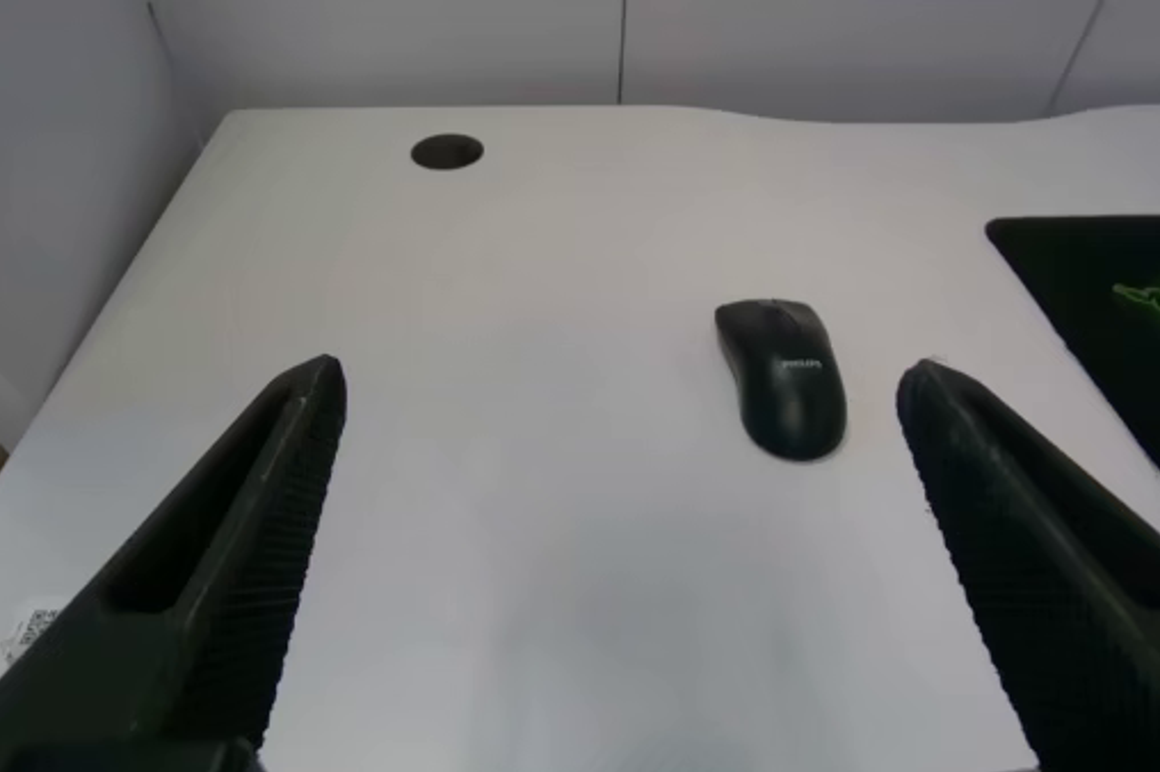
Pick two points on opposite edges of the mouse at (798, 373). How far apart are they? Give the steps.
Actual size ≈ 5.2 cm
Opposite edges: (738, 390), (837, 363)
Size in the image = √((837 − 738)² + (390 − 363)²) = 103 px
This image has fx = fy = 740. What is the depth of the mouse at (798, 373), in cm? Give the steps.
Distance = focal length × actual size / size in the image = 740 × 5.2 / 103 = 37.4 cm
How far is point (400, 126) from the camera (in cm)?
62.9
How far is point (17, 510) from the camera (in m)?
0.357
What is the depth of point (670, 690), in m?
0.298
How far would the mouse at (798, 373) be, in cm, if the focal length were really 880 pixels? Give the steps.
Distance = focal length × actual size / size in the image = 880 × 5.2 / 103 = 44.4 cm
